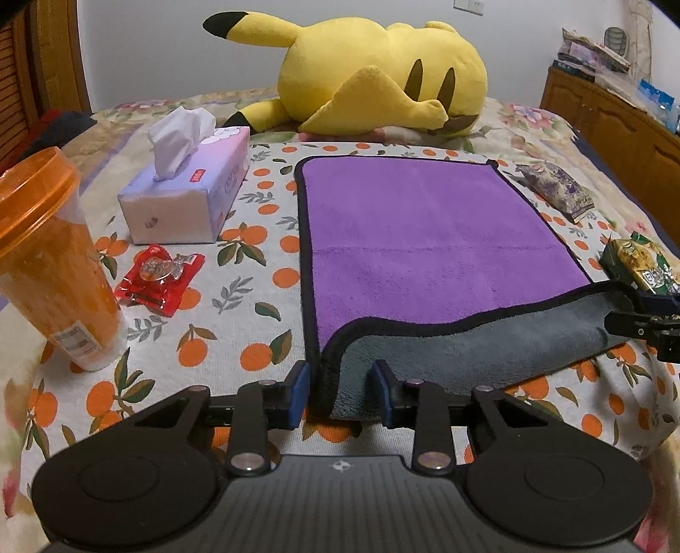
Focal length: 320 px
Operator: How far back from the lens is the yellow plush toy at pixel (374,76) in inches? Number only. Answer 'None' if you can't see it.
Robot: 14.2
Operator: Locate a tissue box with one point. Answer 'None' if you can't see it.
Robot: (186,199)
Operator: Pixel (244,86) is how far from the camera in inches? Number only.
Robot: 49.8
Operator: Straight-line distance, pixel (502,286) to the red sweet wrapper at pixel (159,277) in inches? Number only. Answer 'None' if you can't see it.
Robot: 11.0
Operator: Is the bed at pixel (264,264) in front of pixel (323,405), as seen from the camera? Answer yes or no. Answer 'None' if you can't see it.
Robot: No
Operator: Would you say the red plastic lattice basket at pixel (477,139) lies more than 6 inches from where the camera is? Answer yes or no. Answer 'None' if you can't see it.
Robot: None
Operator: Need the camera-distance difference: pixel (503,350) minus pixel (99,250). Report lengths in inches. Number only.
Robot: -2.3
